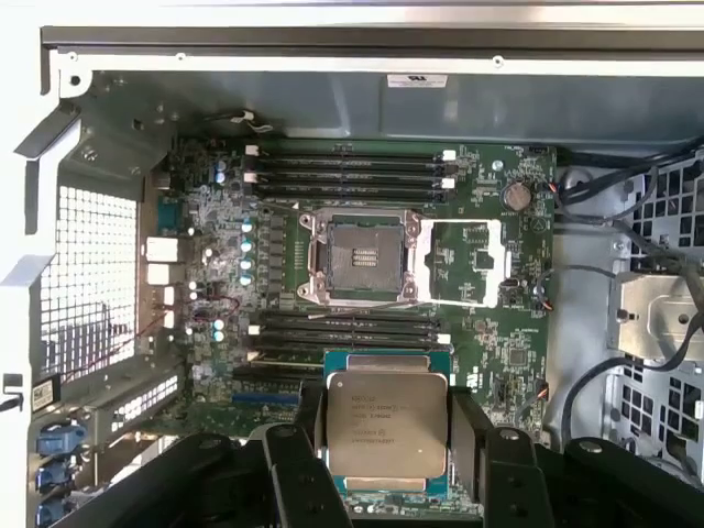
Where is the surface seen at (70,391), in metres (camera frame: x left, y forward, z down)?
(0.161, 0.246, 0.070)

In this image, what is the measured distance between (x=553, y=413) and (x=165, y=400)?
0.303m

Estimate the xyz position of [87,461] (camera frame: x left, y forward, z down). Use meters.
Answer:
(0.150, 0.243, 0.108)

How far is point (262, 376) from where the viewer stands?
0.337m

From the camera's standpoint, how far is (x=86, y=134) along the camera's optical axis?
0.712 feet

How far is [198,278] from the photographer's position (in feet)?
1.126

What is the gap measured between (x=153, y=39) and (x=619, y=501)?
0.233 metres

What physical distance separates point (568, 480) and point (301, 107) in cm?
24.2

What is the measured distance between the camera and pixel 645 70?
0.587 ft

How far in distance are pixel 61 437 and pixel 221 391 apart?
0.130 meters

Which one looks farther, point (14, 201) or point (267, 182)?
point (267, 182)

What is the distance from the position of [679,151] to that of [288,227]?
0.296 meters

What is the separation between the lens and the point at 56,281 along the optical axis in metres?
0.235

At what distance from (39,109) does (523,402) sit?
0.357 meters

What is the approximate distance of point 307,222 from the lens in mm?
340

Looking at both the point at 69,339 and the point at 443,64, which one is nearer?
the point at 443,64

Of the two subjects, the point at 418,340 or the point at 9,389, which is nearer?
the point at 9,389

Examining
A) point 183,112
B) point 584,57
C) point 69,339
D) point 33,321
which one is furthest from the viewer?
point 183,112

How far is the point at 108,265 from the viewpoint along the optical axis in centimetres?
28.0

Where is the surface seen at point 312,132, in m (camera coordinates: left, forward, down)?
(0.030, 0.328, -0.103)

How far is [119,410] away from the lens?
0.867 feet

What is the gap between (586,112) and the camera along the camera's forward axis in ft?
0.855

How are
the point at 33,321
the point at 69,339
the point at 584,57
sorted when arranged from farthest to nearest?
1. the point at 69,339
2. the point at 33,321
3. the point at 584,57
